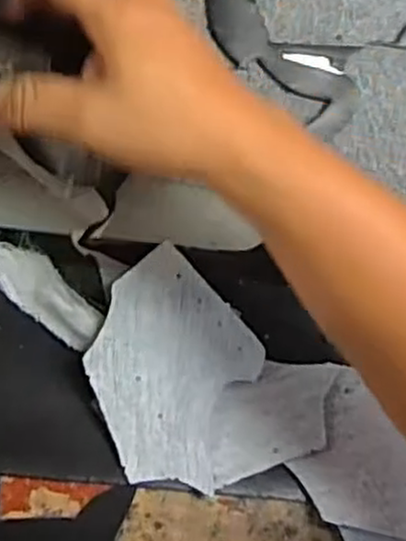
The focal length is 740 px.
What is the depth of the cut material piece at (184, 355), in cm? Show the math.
Edges: (205, 283), (128, 481)
True size ≈ 12.2 cm
Apparent size = √((205 - 128)² + (481 - 283)²) = 212 px
Depth = focal length · true size / apparent size = 740 · 12.2 / 212 = 42.6 cm
